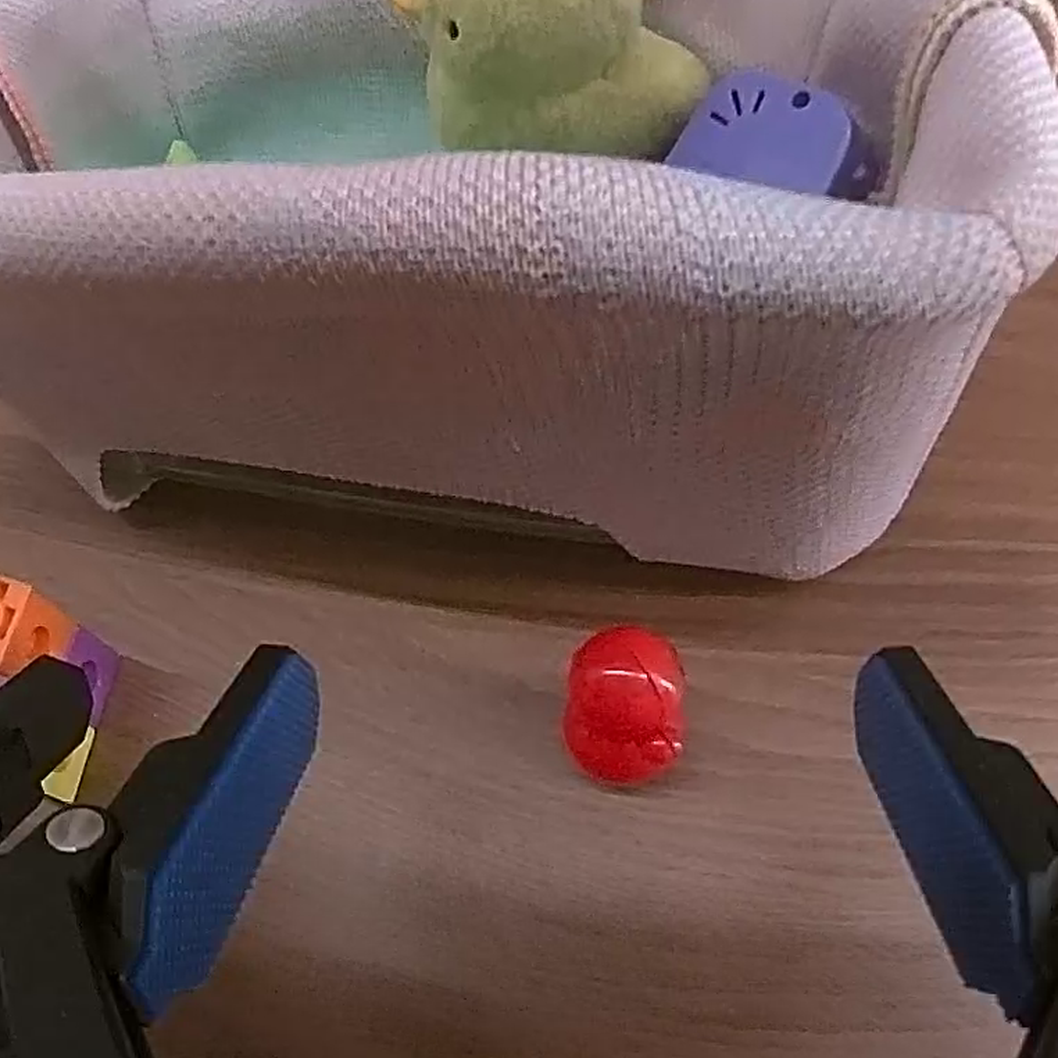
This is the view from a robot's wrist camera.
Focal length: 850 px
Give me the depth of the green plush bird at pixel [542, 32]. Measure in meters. Estimated at 0.152 meters.
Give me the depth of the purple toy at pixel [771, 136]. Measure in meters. Estimated at 0.162 meters.
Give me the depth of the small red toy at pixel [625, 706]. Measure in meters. Estimated at 0.139 meters.
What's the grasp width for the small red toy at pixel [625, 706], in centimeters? Around 2.1 centimeters, I'd say.
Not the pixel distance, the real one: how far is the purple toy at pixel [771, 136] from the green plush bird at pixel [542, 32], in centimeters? My estimate is 5.0 centimeters.
